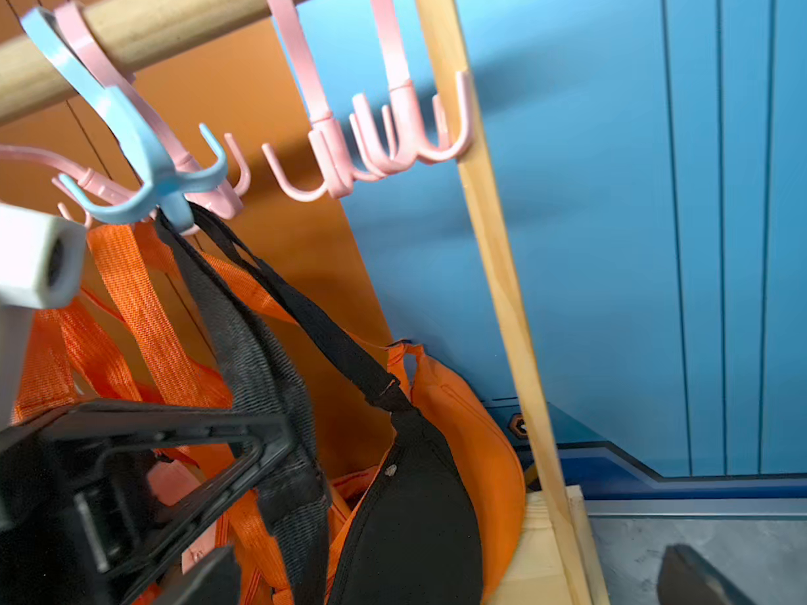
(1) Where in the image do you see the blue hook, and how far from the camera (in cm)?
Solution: <140, 159>, 17.4 centimeters
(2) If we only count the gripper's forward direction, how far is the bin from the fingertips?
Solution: Not in the image.
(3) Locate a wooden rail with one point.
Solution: <160, 16>
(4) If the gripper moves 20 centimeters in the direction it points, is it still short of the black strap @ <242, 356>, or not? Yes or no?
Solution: No.
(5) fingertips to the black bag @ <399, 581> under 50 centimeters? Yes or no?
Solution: Yes.
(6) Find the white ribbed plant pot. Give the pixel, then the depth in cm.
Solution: Not in the image.
